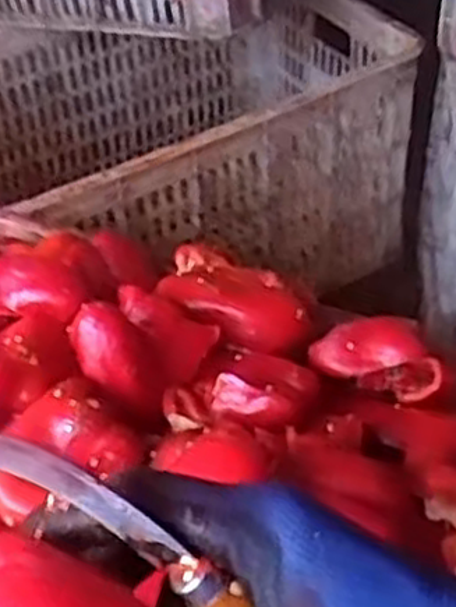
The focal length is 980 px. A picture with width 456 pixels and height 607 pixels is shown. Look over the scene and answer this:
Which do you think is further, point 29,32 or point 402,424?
point 29,32

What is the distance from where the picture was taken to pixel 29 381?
2.034 ft

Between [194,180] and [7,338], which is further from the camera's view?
[194,180]

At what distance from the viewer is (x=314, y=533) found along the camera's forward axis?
32.0cm

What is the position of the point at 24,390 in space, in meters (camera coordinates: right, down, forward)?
(-0.129, 0.055, 0.618)

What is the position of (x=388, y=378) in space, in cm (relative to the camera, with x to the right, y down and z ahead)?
(10.6, 5.0, 66.3)

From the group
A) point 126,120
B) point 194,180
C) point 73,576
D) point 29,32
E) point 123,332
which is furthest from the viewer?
point 126,120

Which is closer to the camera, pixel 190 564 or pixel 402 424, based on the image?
pixel 190 564

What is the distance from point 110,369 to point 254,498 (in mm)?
297

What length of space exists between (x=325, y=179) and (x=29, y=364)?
0.585 metres

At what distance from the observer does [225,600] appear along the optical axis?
0.325 metres

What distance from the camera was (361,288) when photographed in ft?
4.007

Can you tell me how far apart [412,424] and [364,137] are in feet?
1.746

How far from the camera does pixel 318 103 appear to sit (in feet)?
3.333

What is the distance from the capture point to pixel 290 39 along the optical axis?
1.365 m

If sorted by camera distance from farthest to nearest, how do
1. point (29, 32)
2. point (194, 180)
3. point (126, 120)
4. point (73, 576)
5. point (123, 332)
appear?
point (126, 120), point (29, 32), point (194, 180), point (123, 332), point (73, 576)

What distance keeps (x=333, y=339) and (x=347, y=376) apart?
0.085ft

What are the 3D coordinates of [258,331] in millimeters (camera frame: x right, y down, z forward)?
(20, 19, 671)

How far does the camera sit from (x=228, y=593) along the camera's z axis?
325 mm

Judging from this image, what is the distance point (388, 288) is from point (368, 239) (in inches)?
2.57

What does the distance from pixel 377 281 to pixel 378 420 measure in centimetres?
58.9

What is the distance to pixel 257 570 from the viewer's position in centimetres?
31.7

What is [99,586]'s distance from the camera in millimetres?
316
